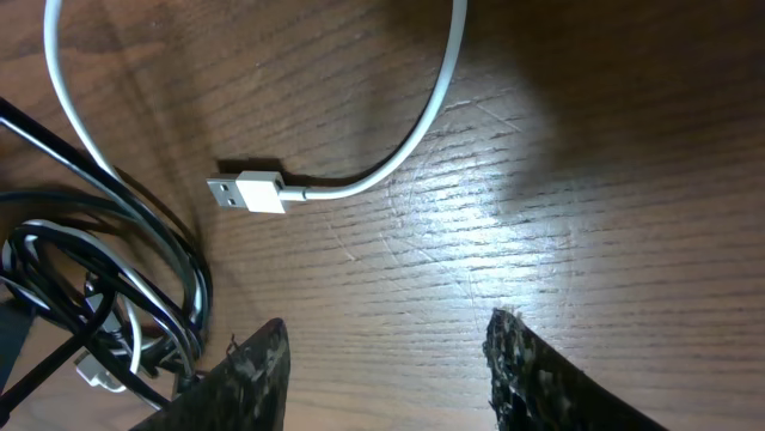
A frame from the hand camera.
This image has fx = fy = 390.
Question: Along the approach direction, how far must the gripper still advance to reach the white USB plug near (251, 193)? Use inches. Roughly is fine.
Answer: 2

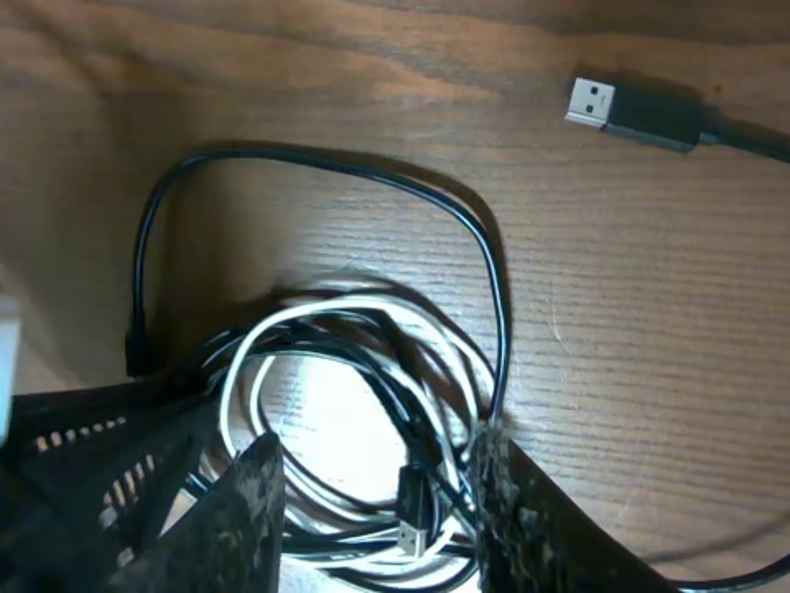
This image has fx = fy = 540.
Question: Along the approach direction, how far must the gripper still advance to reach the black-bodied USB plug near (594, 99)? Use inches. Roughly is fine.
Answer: 4

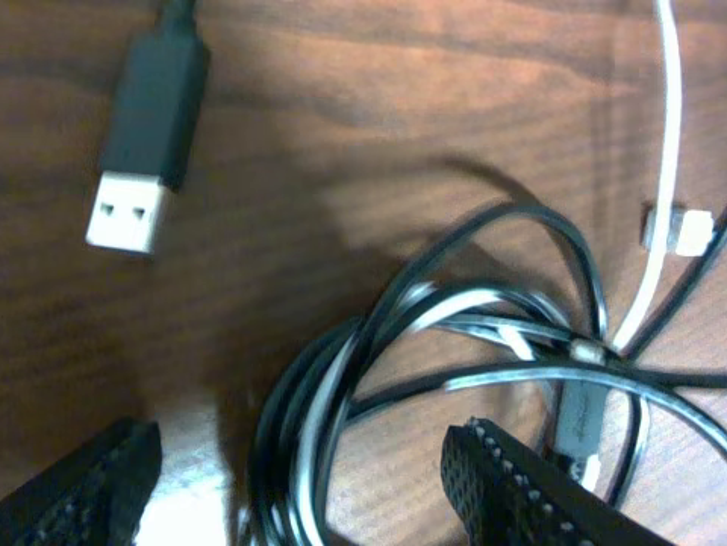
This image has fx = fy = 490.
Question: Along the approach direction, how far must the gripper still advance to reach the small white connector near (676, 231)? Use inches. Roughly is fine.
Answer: 3

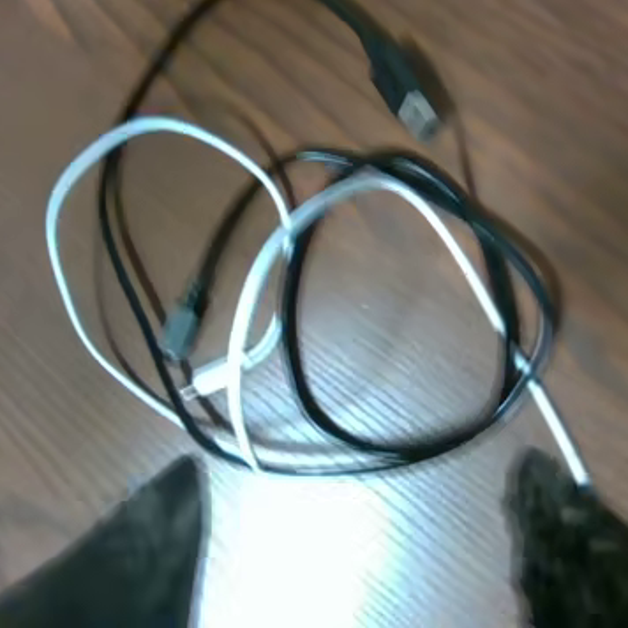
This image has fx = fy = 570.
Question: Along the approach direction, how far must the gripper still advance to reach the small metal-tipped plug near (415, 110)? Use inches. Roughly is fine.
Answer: 5

